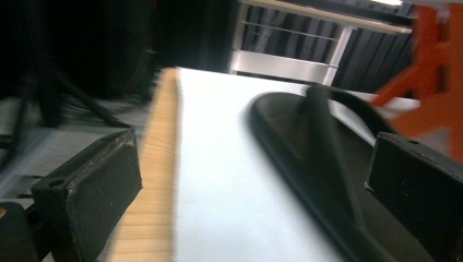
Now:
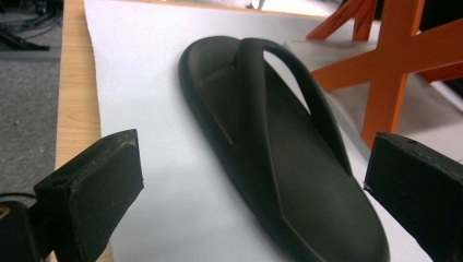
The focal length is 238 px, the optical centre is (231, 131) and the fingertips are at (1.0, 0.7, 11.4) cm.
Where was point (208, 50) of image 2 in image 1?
[275, 99]
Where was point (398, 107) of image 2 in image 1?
out of view
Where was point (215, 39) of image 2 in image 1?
[282, 94]
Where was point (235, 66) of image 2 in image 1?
[301, 113]
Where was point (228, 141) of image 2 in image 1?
[296, 156]
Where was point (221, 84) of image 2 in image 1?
[287, 124]
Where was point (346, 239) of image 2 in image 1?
out of view
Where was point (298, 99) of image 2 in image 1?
[365, 139]
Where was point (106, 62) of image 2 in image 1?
[189, 104]
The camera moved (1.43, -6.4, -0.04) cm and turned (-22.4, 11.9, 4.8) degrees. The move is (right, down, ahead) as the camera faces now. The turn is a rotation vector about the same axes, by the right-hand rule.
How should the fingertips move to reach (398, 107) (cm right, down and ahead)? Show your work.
In image 1: out of view, so can't triangulate
Depth ≈ 22.6 cm
Right of the camera = (x - centre x) * depth / focal length = (398 - 231) * 22.6 / 238 = 15.9 cm
Down from the camera = (y - centre y) * depth / focal length = (107 - 131) * 22.6 / 238 = -2.3 cm
Offset = (right, down, depth) - fingertips = (15.9, -2.3, 22.6) - (1.0, 0.7, 11.4) = (14.9, -3.0, 11.2) cm
Between the fingers? no
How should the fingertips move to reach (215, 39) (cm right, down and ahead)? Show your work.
In image 1: (282, 94)
Lens distortion: small
With the camera's turn undone = (282, 94) rotated by (22.4, -11.9, -4.8) degrees = (227, -14)
Shift in y = -14 - 39 = -53 px
Pixels from centre = -14 - 131 = -145 px
Depth = (focal length * move down - pixels from centre * move ahead) / shift = (238 * (-6.4) - (-145) * (-0.04)) / (-53) = (-1523.2 - 5.8) / (-53) = -1529 / (-53) = 28.8 cm
Right of the camera = (x - centre x) * depth / focal length = (215 - 231) * 28.8 / 238 = -1.9 cm
Down from the camera = (y - centre y) * depth / focal length = (39 - 131) * 28.8 / 238 = -11.1 cm
Offset = (right, down, depth) - fingertips = (-1.9, -11.1, 28.8) - (1.0, 0.7, 11.4) = (-2.9, -11.8, 17.4) cm
Between the fingers? no
